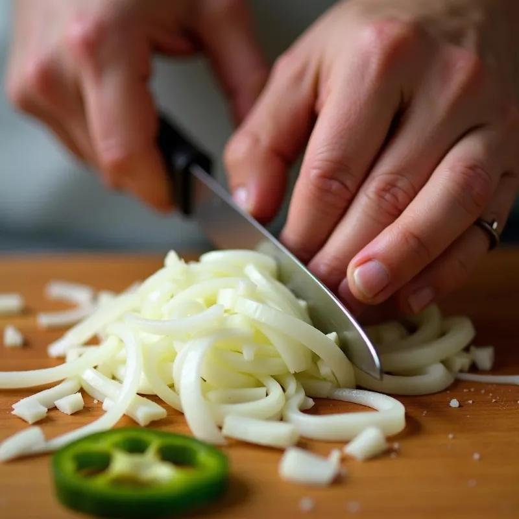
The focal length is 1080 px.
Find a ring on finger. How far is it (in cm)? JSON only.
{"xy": [490, 231], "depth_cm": 41.7}
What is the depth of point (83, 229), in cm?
62.3
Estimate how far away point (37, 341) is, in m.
0.438
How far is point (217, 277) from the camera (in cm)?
40.3
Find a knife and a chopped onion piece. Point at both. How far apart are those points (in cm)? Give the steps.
Knife: at (255, 238), depth ≈ 43.4 cm
Chopped onion piece: at (122, 395), depth ≈ 36.1 cm
Offset across the image ≈ 7.0 cm
Depth offset = 43.4 − 36.1 = 7.3 cm
Distance = √(offset across the image² + depth offset²) = √(7.0² + 7.3²) = 10.1 cm
